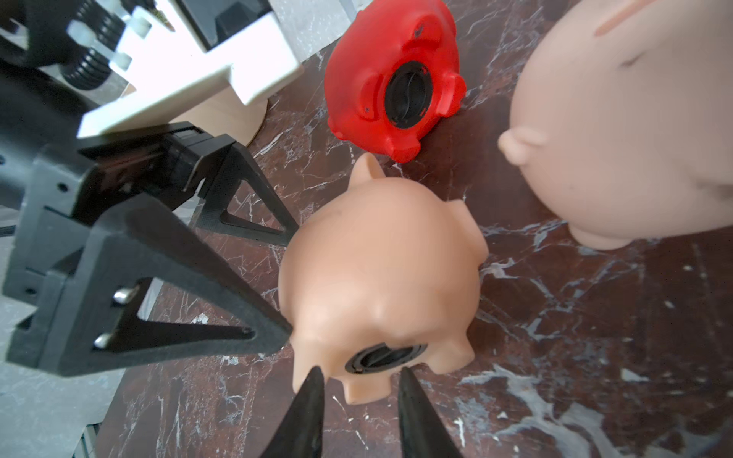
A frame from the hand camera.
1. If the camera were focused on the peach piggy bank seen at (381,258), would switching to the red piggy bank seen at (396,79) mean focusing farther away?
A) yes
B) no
A
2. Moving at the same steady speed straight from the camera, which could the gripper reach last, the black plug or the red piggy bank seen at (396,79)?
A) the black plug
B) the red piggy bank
B
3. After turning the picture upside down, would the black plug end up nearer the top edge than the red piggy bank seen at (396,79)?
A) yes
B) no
A
